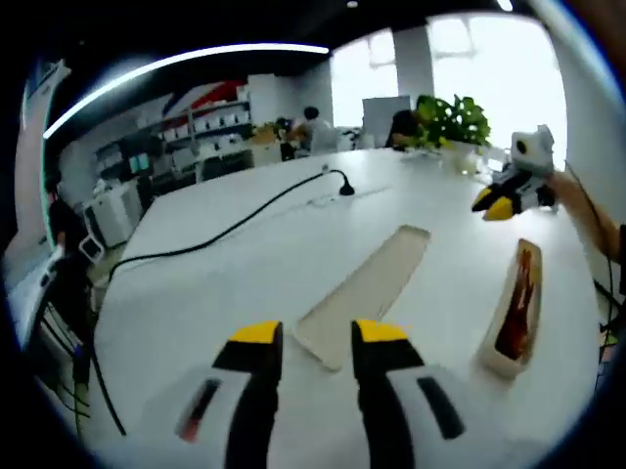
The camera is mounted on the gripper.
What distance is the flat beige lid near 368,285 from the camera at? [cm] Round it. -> approx. 21 cm
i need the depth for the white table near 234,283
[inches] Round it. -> approx. 9 in
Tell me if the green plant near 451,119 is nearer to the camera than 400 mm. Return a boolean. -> false
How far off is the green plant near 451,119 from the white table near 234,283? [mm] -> approx. 985 mm
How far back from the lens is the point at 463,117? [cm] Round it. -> approx. 62 cm
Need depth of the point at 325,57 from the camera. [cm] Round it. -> approx. 311 cm
